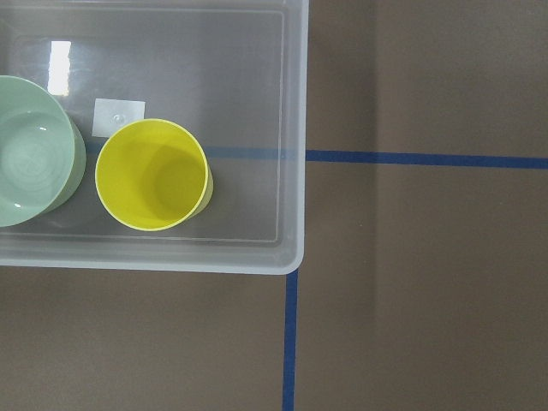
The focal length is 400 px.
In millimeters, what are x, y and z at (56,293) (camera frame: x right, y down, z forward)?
(-191, 75, 349)

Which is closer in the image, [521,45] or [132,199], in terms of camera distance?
[132,199]

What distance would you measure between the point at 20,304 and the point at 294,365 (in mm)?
246

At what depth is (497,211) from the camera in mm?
353

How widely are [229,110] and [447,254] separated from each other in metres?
0.23

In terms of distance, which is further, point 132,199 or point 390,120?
point 390,120

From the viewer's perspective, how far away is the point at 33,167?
354 mm

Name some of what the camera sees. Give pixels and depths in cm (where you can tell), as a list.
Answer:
- box (291, 128)
- cup (152, 174): 33.8 cm
- bowl (30, 163): 35.5 cm

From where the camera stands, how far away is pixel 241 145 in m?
0.35

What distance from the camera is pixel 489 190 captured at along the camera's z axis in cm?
35.4

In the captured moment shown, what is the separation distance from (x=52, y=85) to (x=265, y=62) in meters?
0.19

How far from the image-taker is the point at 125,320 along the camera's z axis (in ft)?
1.14

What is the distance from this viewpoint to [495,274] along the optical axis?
350 mm

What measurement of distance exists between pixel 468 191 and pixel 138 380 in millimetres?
334

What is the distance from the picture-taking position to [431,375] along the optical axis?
0.35 m

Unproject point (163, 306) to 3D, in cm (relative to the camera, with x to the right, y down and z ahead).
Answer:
(-9.7, 8.6, 34.8)

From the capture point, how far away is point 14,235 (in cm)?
35.2
